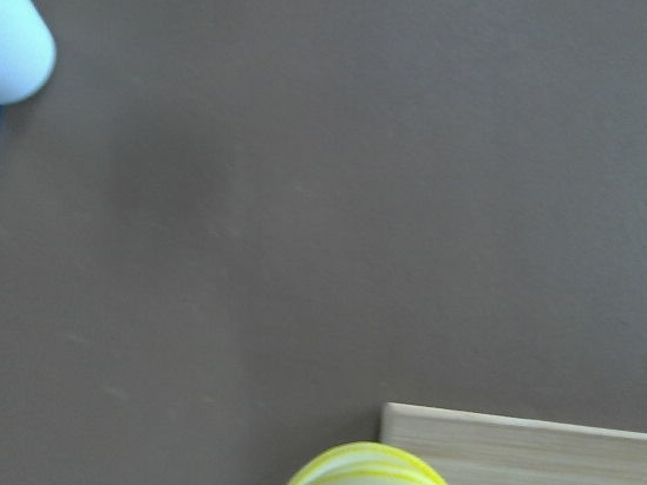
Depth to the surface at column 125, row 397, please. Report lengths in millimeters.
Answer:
Roughly 274 mm
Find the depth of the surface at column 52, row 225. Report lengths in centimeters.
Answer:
Roughly 29 cm
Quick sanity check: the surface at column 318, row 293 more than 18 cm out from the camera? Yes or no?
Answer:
Yes
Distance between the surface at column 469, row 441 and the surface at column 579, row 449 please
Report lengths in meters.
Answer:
Roughly 0.05 m
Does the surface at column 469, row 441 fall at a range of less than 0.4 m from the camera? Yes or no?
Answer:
Yes
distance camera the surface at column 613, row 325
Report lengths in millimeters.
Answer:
Roughly 272 mm
